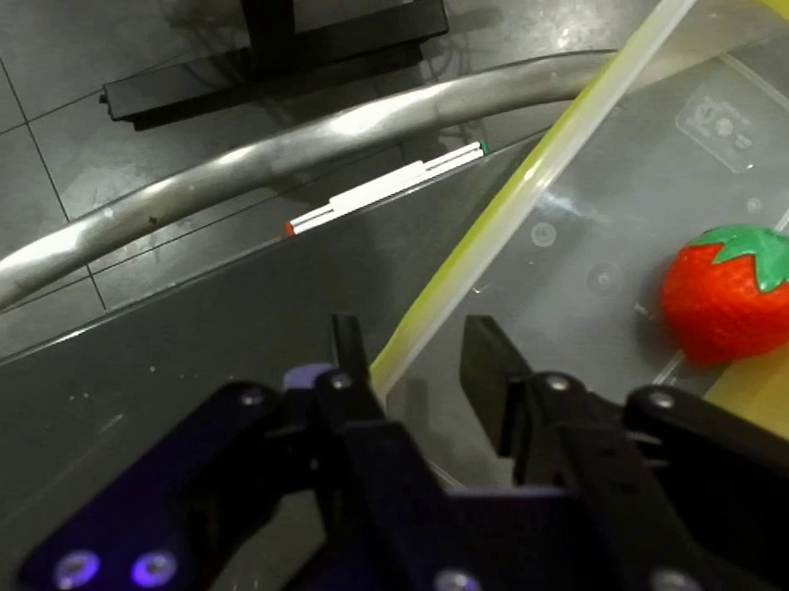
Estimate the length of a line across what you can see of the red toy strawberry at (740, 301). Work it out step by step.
True span ~ 4.5 cm
Edges: (722, 226), (754, 357)
Span in pixels = sqrt((754 - 722)**2 + (357 - 226)**2) = 135 px
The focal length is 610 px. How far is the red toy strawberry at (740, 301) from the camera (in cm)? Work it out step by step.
Distance from the camera = focal length * true span / span in pixels = 610 * 4.5 / 135 = 20.3 cm
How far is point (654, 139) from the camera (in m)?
0.23
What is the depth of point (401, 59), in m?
1.02
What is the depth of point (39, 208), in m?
1.05
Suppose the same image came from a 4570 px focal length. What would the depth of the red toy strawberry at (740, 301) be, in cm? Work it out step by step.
Distance from the camera = focal length * true span / span in pixels = 4570 * 4.5 / 135 = 152.3 cm
